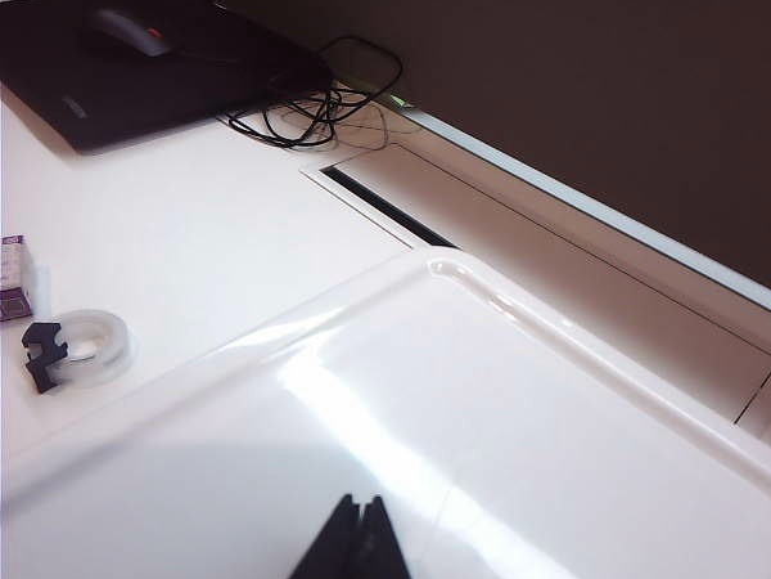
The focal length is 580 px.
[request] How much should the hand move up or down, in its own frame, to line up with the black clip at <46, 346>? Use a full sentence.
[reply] The TCP, moving up or down in the end effector's frame to center on the black clip at <46, 346>, needs to go 0.109m down.
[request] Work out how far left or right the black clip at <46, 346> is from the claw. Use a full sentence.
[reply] With respect to the gripper tips, the lateral displacement of the black clip at <46, 346> is 0.195m to the left.
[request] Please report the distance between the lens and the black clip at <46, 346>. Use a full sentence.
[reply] The z-distance from the camera to the black clip at <46, 346> is 0.317m.
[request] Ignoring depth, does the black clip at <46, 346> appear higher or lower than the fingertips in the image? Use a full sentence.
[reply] In the image, the black clip at <46, 346> appears higher than the fingertips.
